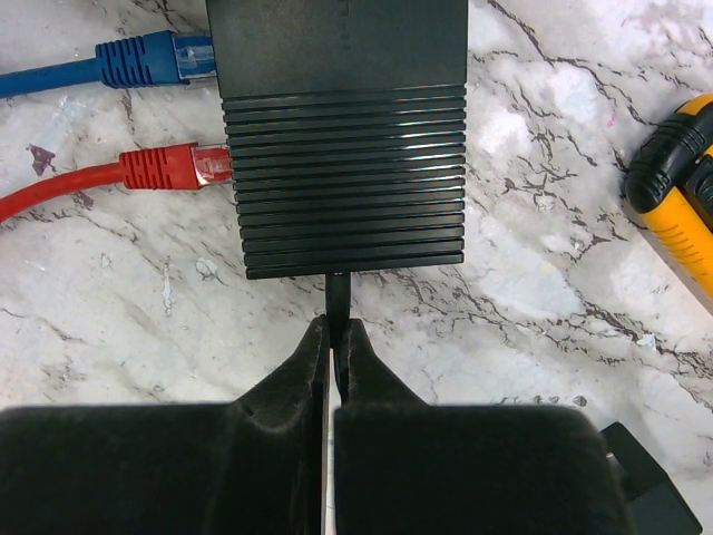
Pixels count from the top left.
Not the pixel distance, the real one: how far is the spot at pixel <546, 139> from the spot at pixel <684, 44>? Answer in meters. 0.051 meters
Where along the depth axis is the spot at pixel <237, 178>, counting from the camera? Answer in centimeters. 11.5 centimeters
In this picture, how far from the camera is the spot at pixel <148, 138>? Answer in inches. 5.5 inches
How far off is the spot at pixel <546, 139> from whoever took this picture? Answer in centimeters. 14.8 centimeters
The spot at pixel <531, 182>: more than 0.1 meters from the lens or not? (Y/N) Y
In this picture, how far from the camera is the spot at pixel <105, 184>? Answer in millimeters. 138 millimeters
